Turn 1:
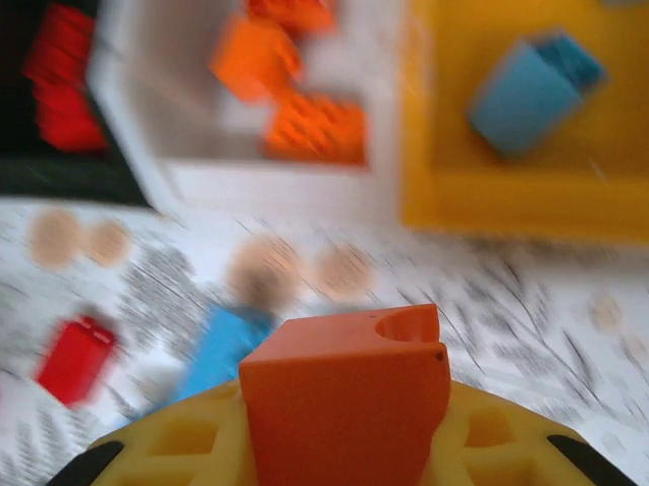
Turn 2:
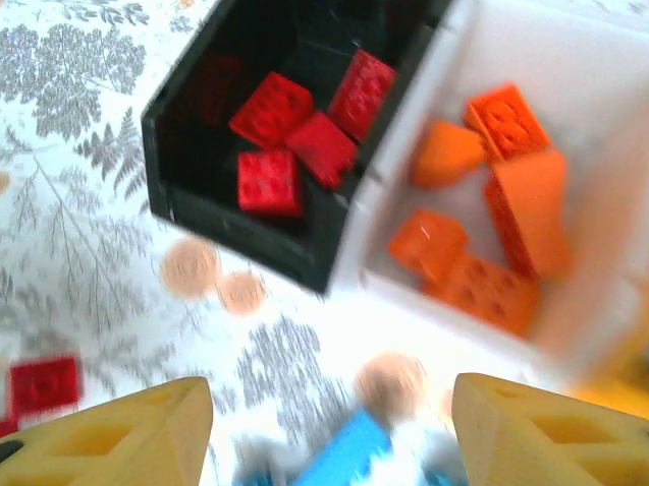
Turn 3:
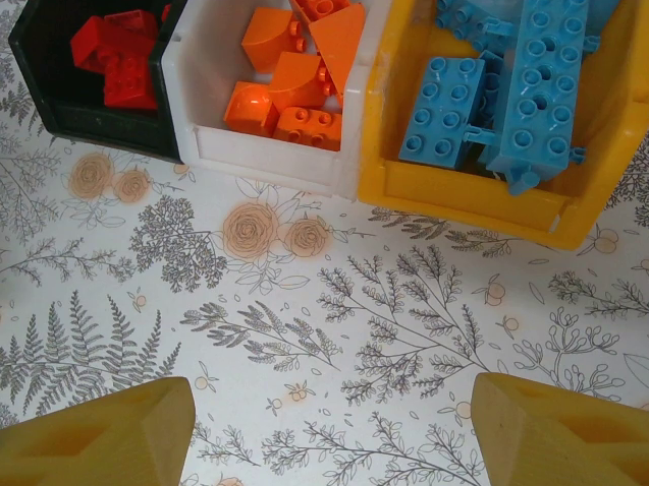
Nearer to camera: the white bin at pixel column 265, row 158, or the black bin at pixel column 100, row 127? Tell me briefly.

The closer one is the white bin.

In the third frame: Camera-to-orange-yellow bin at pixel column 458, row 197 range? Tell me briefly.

The depth is 20.9 cm.

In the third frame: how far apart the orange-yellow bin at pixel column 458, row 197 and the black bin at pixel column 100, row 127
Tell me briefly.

The distance is about 24.4 cm.

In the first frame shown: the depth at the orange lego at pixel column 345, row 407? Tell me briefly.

6.9 cm or so.

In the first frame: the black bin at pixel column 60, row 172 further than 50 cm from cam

No

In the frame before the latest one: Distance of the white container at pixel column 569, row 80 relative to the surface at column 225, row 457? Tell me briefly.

Somewhere around 29.2 cm.

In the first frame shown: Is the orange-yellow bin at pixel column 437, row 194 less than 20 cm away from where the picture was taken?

Yes

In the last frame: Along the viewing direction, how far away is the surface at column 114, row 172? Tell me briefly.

31.1 cm.

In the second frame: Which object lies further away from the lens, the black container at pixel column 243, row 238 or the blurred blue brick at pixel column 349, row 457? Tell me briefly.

The farther one is the black container.

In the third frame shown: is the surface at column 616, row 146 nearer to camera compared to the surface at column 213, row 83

Yes

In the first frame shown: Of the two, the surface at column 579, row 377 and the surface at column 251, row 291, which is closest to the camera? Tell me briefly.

The surface at column 579, row 377 is closest.

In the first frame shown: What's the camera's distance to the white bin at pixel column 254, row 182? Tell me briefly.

Roughly 17.7 cm.

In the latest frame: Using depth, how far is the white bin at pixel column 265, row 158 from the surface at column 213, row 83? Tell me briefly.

Estimated: 6.7 cm.

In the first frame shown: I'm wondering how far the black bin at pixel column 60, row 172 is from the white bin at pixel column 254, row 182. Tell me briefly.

About 11.0 cm, straight-line.

